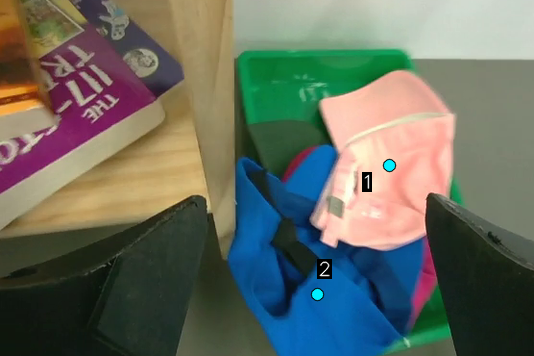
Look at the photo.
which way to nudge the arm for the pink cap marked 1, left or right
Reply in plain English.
With respect to the fingers, the pink cap marked 1 is located on the right.
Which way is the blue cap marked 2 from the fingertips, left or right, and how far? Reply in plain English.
Centering the tool tip on the blue cap marked 2 calls for a sideways translation of 0.1 inches right.
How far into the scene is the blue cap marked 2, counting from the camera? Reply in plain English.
The blue cap marked 2 appears at a camera distance of 12.1 inches.
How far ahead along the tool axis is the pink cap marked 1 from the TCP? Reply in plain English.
Depth-wise, along the approach, the pink cap marked 1 lies in front of the fingers by 8.7 inches.
